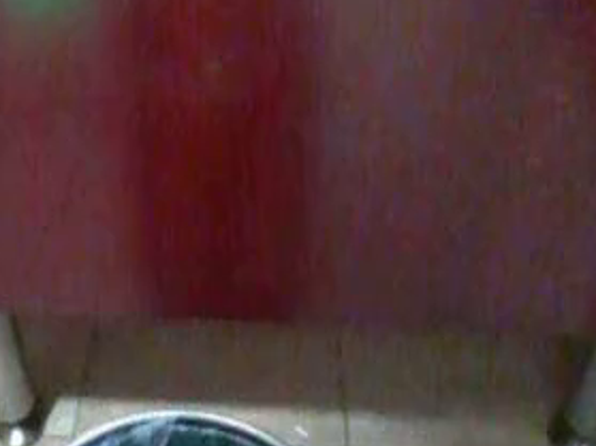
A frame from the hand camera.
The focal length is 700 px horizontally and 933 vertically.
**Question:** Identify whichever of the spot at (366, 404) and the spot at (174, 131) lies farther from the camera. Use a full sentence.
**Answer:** Of the spot at (366, 404) and the spot at (174, 131), the one farther from the camera is the spot at (366, 404).

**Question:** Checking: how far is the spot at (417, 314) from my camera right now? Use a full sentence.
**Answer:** The distance between the camera and the spot at (417, 314) comes out to 24.0 inches.

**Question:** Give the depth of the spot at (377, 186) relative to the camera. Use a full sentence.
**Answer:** Looking through the camera, the spot at (377, 186) is about 21.1 inches away.

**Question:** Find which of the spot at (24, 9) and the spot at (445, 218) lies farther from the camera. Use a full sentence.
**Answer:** Measured from the camera, the farther of the spot at (24, 9) and the spot at (445, 218) is the spot at (445, 218).

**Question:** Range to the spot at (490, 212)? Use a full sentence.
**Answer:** Relative to the camera, the spot at (490, 212) sits at a depth of 21.8 inches.

